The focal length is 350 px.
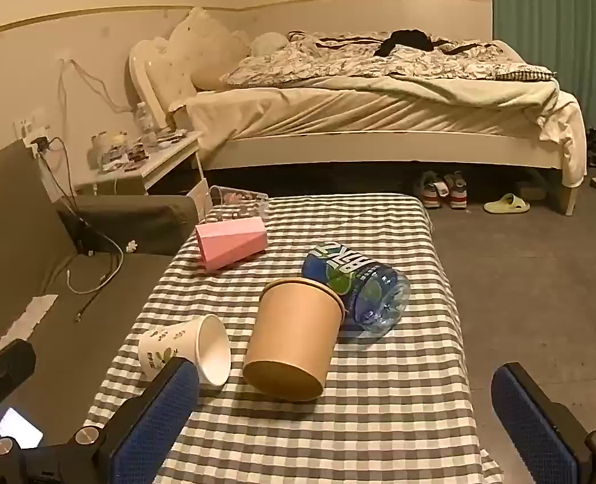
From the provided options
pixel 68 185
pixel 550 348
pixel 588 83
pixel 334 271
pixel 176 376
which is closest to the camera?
pixel 176 376

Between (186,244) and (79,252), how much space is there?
0.74 metres

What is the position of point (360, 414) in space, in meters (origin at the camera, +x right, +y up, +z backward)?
(0.053, -0.153, -0.284)

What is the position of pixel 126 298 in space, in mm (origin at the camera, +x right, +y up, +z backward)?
(-441, -135, -814)

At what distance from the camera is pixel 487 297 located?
3.444 feet

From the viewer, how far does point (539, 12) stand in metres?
1.97

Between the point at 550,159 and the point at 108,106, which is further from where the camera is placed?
the point at 108,106

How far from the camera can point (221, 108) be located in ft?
5.06

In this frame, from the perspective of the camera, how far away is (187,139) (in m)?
1.42

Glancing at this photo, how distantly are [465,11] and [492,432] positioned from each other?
2.91 meters

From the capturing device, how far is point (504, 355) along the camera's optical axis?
84.5cm

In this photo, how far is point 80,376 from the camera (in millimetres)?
611

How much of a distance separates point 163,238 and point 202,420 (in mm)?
744

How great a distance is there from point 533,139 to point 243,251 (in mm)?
1406

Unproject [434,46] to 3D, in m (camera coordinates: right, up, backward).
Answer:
(0.818, 1.265, -1.865)

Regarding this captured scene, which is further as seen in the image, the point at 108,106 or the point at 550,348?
the point at 108,106

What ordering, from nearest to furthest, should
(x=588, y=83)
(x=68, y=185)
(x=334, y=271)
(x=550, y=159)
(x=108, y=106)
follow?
(x=334, y=271)
(x=68, y=185)
(x=550, y=159)
(x=108, y=106)
(x=588, y=83)

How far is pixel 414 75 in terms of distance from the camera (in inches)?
52.70

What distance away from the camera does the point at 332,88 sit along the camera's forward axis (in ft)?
4.67

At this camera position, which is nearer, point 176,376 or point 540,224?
point 176,376

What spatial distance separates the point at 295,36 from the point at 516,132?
57.74 inches

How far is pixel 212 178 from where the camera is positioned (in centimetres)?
182.9

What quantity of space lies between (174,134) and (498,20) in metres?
2.64
